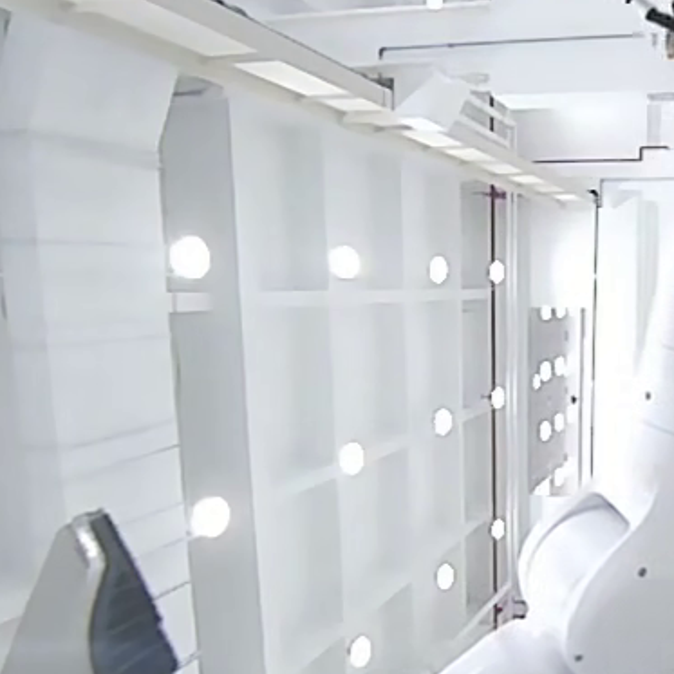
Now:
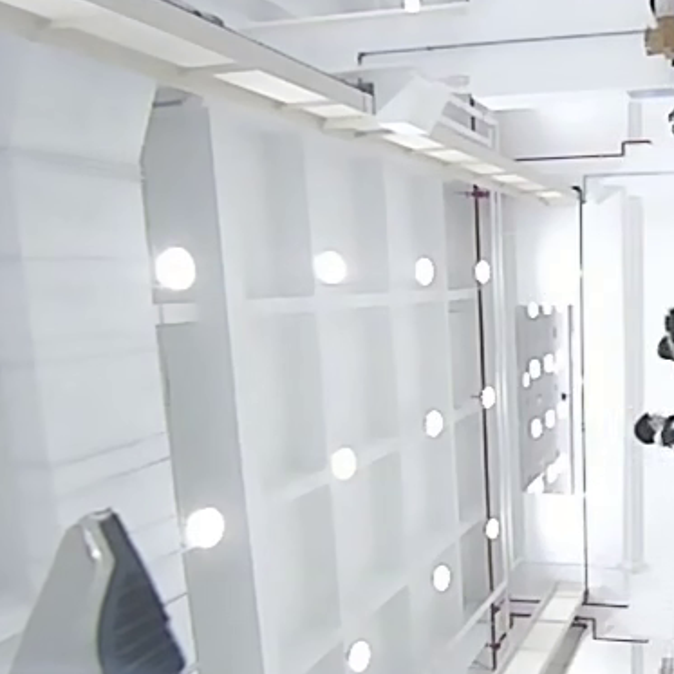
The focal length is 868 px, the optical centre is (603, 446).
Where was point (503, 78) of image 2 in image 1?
[523, 78]
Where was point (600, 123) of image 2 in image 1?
[619, 126]
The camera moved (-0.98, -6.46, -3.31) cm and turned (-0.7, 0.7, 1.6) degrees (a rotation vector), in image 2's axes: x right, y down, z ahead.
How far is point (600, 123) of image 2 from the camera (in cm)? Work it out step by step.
In image 1: (619, 126)
Lens distortion: small
With the camera's turn undone = (619, 126) rotated by (0.7, -0.7, -1.6) degrees = (599, 114)
Shift in y = 114 - 123 = -9 px, too small to triangulate
Estimated depth: about 661.6 cm
